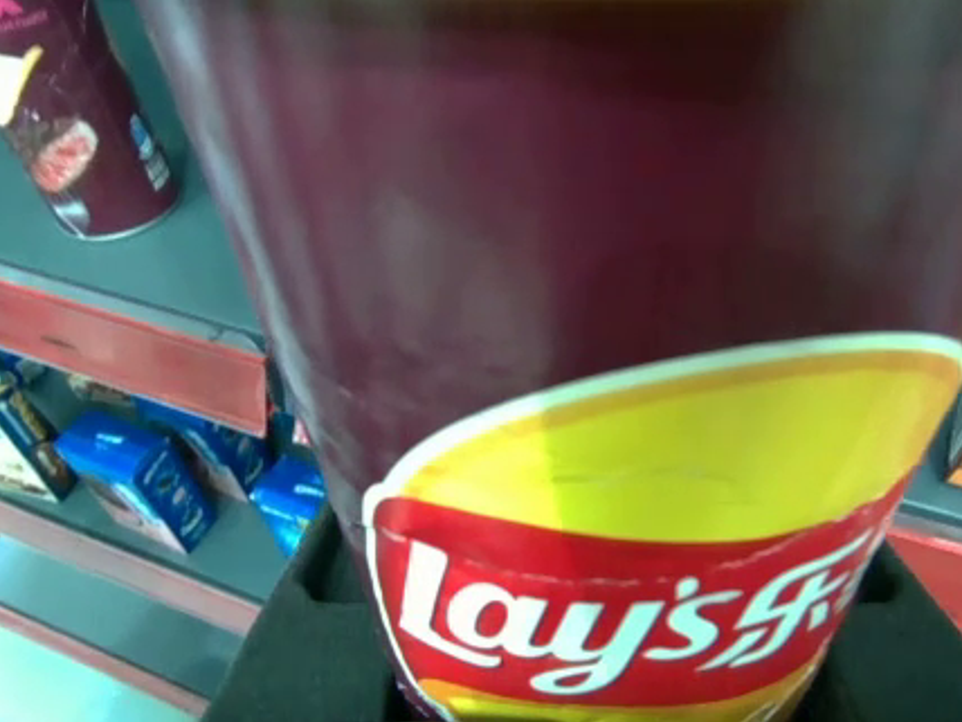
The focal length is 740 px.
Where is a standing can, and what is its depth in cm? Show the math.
Pixel: (55, 111)
Endpoints: (2, 131), (114, 52)
Size in pixels = √((114 - 2)² + (131 - 52)²) = 137 px
Physical size ≈ 6.2 cm
Distance = focal length × physical size / size in pixels = 740 × 6.2 / 137 = 33.5 cm
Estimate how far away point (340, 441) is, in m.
0.059
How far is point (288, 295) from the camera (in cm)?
5.1
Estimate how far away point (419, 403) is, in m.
0.051
